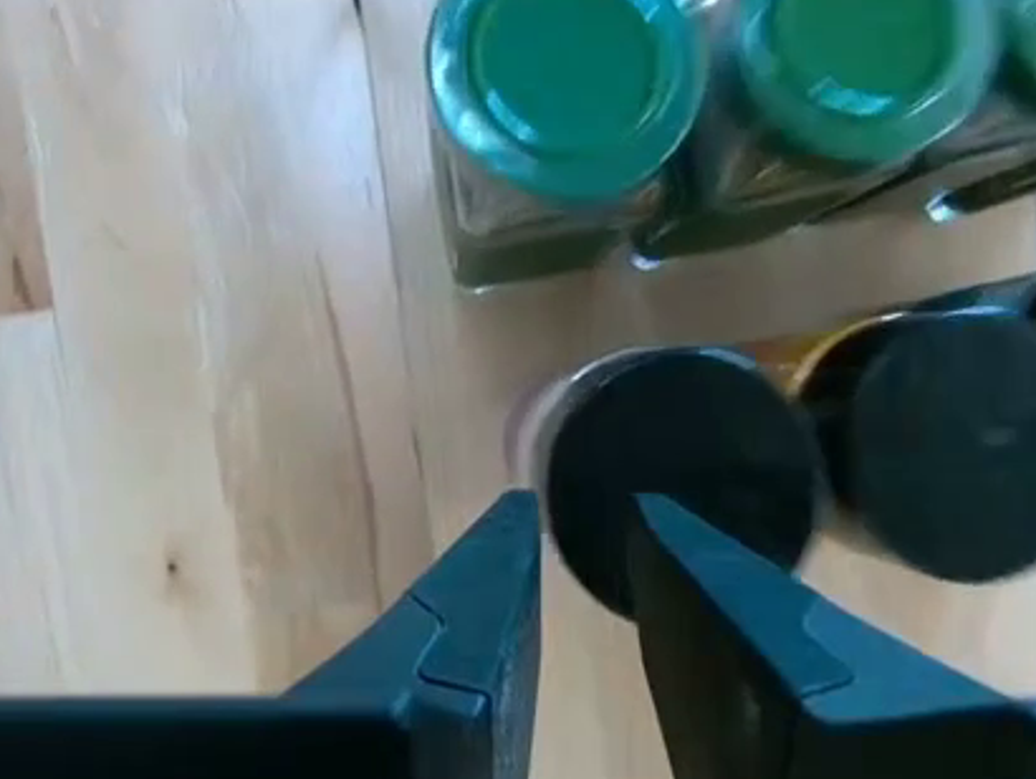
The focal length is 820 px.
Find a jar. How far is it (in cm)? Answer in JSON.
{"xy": [562, 49], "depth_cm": 12.9}
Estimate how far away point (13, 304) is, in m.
0.267
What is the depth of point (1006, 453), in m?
0.129
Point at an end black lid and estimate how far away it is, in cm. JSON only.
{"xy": [966, 416], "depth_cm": 12.9}
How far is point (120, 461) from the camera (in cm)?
26.9
